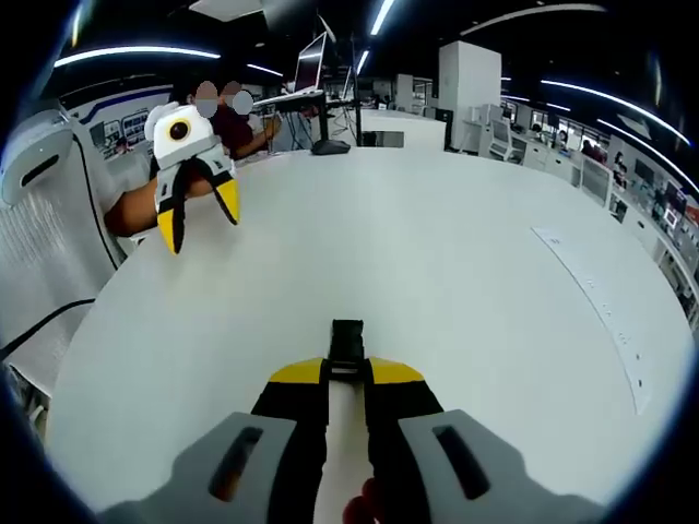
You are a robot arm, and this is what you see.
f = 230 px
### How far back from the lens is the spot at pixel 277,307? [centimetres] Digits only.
17

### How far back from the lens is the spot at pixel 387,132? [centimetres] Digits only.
177

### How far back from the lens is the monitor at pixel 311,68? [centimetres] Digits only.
62

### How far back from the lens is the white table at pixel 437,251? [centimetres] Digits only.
23

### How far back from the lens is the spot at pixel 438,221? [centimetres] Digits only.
28

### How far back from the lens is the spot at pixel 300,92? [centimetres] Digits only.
66

